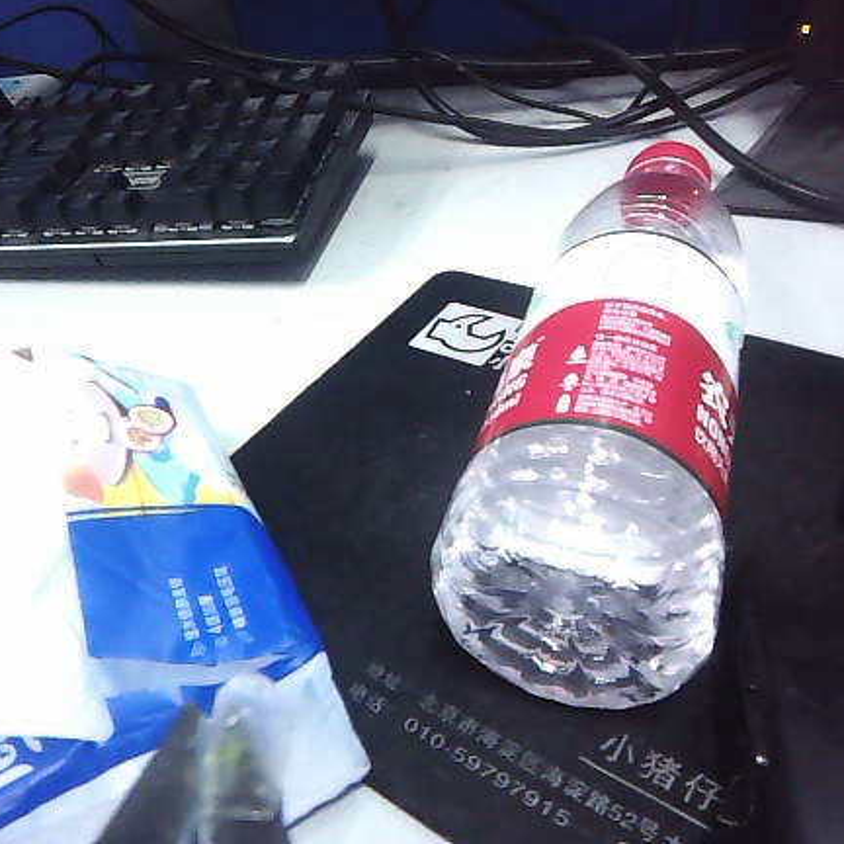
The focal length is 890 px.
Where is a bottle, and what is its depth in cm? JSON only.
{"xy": [579, 549], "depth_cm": 18.4}
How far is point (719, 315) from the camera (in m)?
0.239
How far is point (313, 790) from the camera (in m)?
0.209
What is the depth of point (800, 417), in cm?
27.4
